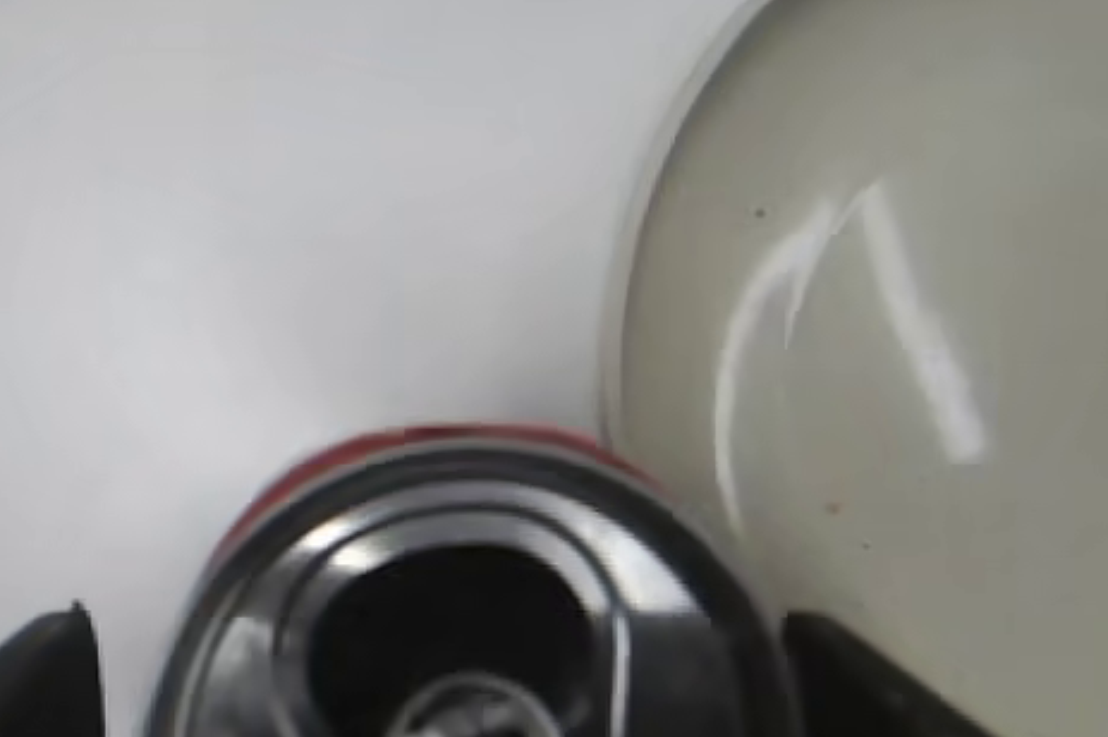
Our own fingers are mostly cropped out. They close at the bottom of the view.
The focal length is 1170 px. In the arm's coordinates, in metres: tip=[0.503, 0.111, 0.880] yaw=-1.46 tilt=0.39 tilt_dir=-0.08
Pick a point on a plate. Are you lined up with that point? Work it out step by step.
Plate: at (891, 355)
Spot straight below the gripper: (433, 710)
Error right in the image ≈ 0.096 m
Error up in the image ≈ 0.044 m
Image right, in the arm's axes = (cos(yaw), sin(yaw)) = (cos(-1.46), sin(-1.46)) = (0.111, -0.994)
Image up, in the arm's axes = (-sin(yaw), cos(yaw)) = (0.994, 0.111)
Move = error right × image right + error up × image up = 0.096 × (0.111, -0.994) + 0.044 × (0.994, 0.111) = (0.054, -0.091) m
Target = tip + move = (0.503, 0.111) + (0.054, -0.091) = (0.557, 0.020) m
Length of the move = √(0.054² + (-0.091)²) = 0.106 m
Lined up (within 0.02 m)? 0.106 ≥ 0.02, so no
